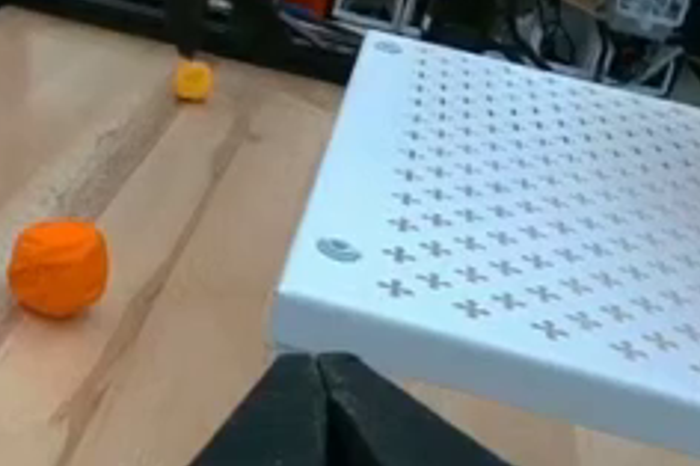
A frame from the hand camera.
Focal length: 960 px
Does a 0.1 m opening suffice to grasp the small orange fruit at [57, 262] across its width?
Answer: yes
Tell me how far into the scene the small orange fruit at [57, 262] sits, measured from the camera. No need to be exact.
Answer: I'd say 39 cm.
